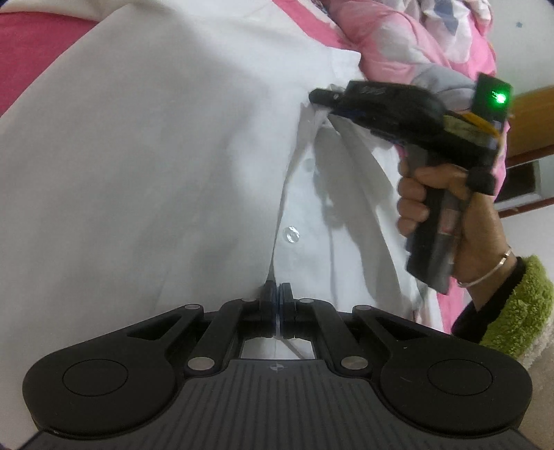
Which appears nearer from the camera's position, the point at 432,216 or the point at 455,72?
the point at 432,216

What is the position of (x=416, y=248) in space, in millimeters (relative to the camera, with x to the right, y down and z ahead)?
(110, 16, 181)

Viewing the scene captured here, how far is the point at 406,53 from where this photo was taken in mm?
284

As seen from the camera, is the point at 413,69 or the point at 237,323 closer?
the point at 237,323

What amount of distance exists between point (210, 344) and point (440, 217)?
0.18 metres

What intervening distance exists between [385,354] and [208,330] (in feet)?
0.18

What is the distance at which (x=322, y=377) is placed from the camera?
5.4 cm

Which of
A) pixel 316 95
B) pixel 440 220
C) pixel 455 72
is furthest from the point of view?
pixel 455 72

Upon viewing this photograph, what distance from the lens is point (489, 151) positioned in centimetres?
12.6

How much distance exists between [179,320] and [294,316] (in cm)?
4.6

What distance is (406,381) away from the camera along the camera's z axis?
0.05 metres

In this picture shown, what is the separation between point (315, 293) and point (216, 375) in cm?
11.5

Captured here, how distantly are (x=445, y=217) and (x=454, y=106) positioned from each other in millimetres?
259

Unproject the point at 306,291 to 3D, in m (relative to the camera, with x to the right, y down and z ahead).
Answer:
(0.018, 0.040, 0.158)

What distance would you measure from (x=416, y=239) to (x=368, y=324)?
0.13m

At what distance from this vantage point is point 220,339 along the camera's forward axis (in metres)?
0.07

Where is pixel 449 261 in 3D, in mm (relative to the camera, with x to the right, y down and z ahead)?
(133, 26, 164)

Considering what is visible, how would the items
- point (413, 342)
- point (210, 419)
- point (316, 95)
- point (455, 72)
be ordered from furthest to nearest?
1. point (455, 72)
2. point (316, 95)
3. point (413, 342)
4. point (210, 419)

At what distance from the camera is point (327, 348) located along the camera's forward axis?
65mm

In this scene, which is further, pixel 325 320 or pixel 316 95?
pixel 316 95

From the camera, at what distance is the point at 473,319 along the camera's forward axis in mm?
155

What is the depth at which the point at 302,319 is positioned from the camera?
98mm

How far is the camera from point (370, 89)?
17.2cm
